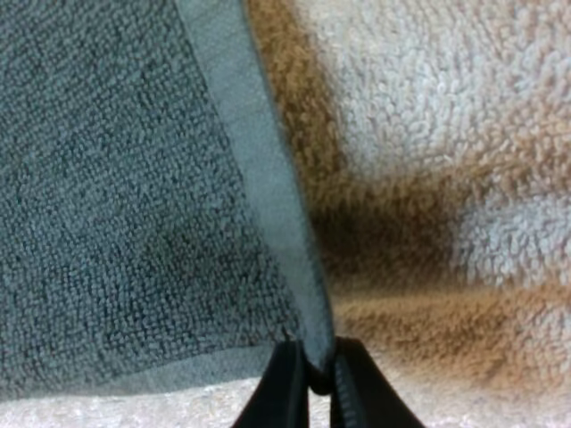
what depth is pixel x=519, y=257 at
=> Approximately 0.130 meters.
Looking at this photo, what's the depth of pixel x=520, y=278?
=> Approximately 0.132 meters.
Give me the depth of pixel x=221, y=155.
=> Approximately 0.129 meters.
